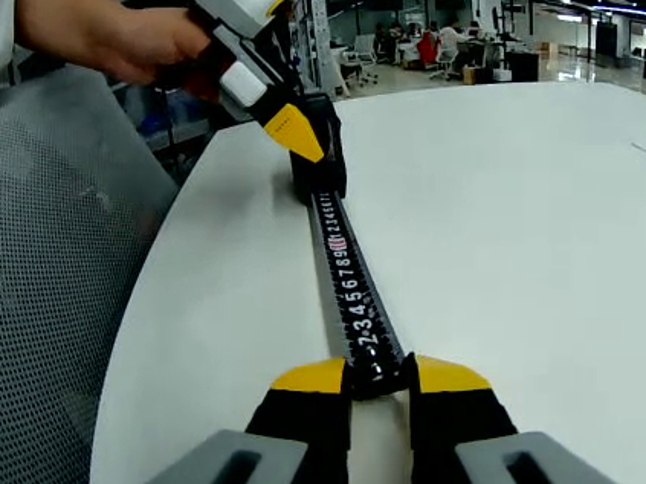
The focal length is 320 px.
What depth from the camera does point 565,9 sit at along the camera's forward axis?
3.579 metres

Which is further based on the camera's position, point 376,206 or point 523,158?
point 523,158

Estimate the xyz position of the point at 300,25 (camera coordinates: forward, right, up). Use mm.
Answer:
(1273, -152, 1001)

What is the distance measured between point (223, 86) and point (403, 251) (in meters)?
0.177

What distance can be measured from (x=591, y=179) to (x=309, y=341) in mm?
285

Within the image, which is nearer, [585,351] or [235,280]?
[585,351]

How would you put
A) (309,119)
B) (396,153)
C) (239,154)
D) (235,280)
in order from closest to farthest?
1. (235,280)
2. (309,119)
3. (396,153)
4. (239,154)

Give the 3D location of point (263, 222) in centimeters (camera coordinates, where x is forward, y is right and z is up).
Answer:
(26.6, -5.0, 1.6)

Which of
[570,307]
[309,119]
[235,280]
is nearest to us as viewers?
[570,307]

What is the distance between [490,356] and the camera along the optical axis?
5.01 inches

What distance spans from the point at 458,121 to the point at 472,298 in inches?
13.26

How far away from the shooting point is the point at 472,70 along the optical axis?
354.8cm

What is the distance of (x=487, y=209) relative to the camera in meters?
0.220

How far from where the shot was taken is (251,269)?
218 millimetres

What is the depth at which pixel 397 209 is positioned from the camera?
0.800 ft

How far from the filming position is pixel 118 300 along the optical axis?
0.750ft

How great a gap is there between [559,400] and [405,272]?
0.114 metres

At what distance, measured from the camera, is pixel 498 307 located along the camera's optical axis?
148 millimetres

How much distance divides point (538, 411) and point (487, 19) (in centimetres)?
643.0

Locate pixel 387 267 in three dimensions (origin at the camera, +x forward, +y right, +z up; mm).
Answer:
(193, 38, -16)

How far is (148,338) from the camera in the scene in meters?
0.178

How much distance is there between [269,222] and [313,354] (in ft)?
0.456
